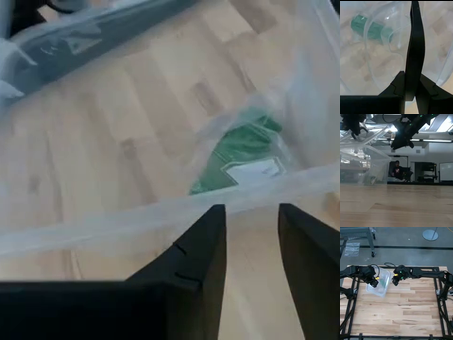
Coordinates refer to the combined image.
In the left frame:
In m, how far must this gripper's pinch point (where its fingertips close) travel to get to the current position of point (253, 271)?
0.188

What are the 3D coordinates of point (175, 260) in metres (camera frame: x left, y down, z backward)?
(-0.001, 0.019, -0.067)

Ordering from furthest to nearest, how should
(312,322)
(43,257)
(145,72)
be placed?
(145,72) → (43,257) → (312,322)

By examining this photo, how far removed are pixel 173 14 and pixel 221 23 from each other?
81 mm

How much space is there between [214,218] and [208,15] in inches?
16.51

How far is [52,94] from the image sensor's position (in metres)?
0.474

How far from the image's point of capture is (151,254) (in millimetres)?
315

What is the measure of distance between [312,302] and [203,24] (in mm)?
431

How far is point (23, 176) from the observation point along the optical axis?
428mm

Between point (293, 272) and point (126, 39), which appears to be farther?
point (126, 39)

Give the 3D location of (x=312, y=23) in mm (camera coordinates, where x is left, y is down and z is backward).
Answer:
(-181, -189, -368)

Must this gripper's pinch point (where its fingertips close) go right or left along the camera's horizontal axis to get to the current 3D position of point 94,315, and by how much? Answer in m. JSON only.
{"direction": "left", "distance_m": 0.037}

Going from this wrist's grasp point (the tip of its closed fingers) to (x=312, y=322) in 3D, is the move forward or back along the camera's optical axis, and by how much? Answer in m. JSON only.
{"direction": "back", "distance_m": 0.033}

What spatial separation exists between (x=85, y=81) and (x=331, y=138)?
34.2cm

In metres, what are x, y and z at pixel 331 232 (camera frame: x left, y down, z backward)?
(-0.043, 0.017, -0.075)

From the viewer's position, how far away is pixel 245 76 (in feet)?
1.207

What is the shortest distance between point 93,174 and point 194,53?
0.674ft

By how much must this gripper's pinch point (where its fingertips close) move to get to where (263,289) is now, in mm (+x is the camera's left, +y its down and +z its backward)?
(-54, 87, -156)

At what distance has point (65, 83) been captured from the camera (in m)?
0.473

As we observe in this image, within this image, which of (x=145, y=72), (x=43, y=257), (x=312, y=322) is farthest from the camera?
(x=145, y=72)

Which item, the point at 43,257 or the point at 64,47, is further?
the point at 64,47

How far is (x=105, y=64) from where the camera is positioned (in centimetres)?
46.2

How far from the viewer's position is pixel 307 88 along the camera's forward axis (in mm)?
330

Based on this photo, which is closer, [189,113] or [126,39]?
[189,113]

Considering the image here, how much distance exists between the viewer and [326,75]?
12.98 inches

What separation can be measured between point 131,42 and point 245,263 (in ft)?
1.162

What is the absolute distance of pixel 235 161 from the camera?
1.065 feet
